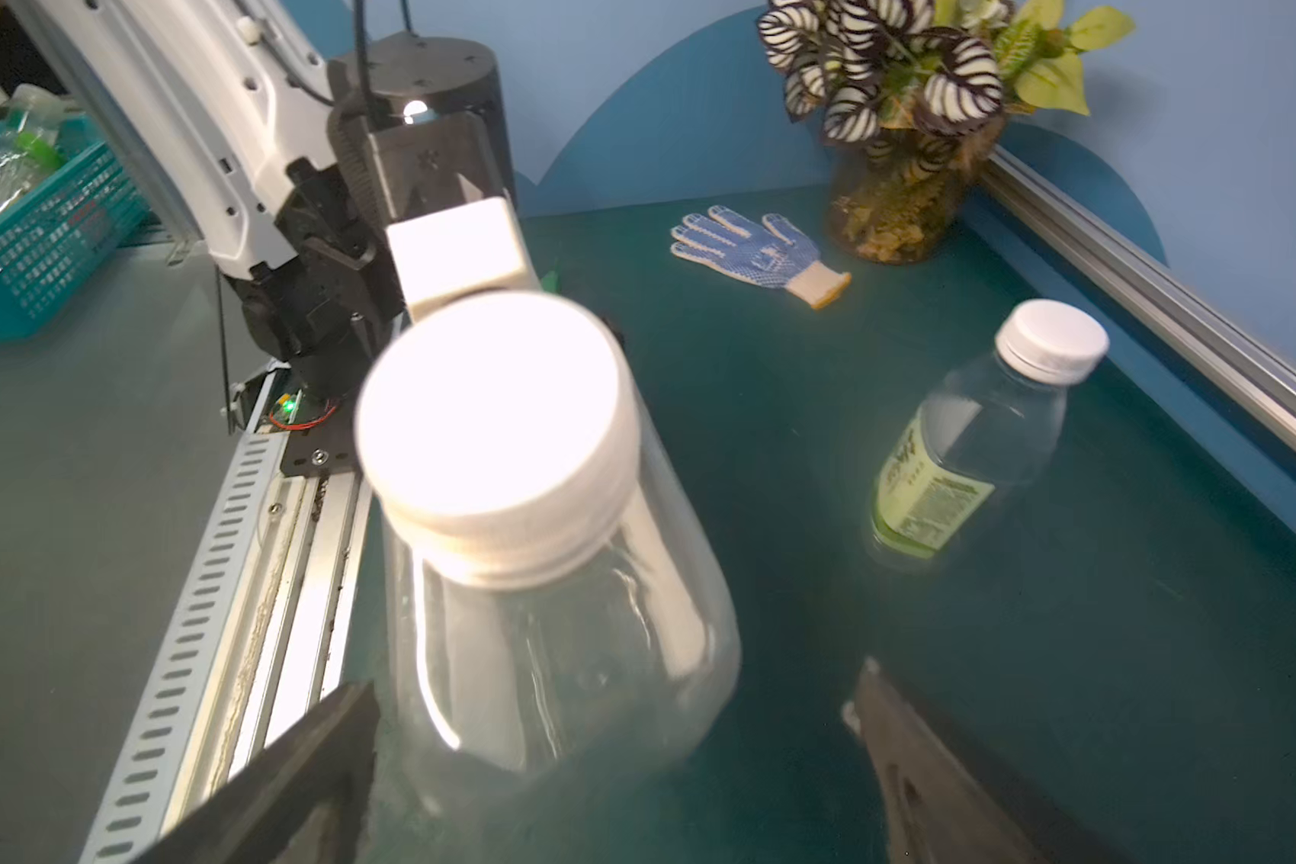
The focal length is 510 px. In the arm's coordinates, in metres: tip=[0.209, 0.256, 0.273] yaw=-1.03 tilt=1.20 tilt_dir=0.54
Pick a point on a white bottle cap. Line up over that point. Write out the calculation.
White bottle cap: pixel (495, 412)
Going straight down, the gripper lands at: (618, 852)
Offset right in the picture: about -0.021 m
Offset up in the picture: about 0.021 m
Picture right, in the arm's axes = (cos(yaw), sin(yaw)) = (cos(-1.03), sin(-1.03)) = (0.515, -0.857)
Picture up, in the arm's axes = (-sin(yaw), cos(yaw)) = (0.857, 0.515)
Move = offset right * picture right + offset up * picture up = -0.021 * (0.515, -0.857) + 0.021 * (0.857, 0.515) = (0.007, 0.029) m
New position = tip + move = (0.209, 0.256) + (0.007, 0.029) = (0.216, 0.285) m
Length of the move = sqrt(0.007^2 + 0.029^2) = 0.030 m
Lined up before the move (within 0.02 m)? 0.030 >= 0.02, so no
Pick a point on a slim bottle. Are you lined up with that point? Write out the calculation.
Slim bottle: pixel (978, 440)
Going straight down, the gripper lands at: (618, 852)
Offset right in the picture: about 0.198 m
Offset up in the picture: about 0.159 m
Picture right, in the arm's axes = (cos(yaw), sin(yaw)) = (cos(-1.03), sin(-1.03)) = (0.515, -0.857)
Picture up, in the arm's axes = (-sin(yaw), cos(yaw)) = (0.857, 0.515)
Move = offset right * picture right + offset up * picture up = 0.198 * (0.515, -0.857) + 0.159 * (0.857, 0.515) = (0.238, -0.088) m
New position = tip + move = (0.209, 0.256) + (0.238, -0.088) = (0.447, 0.168) m
Length of the move = sqrt(0.238^2 + (-0.088)^2) = 0.254 m
Lined up (within 0.02 m)? 0.254 >= 0.02, so no
